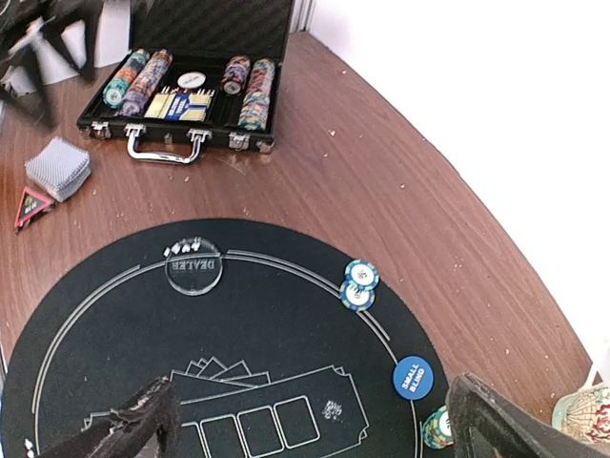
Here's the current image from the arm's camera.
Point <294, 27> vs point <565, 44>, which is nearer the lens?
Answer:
Between point <294, 27> and point <565, 44>, the one closer to the camera is point <565, 44>.
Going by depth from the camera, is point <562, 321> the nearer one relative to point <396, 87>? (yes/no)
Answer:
Yes
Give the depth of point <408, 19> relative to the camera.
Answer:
In camera coordinates, point <408, 19> has a depth of 495mm.
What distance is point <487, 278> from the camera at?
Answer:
Measured from the camera, point <487, 278> is 408mm away.
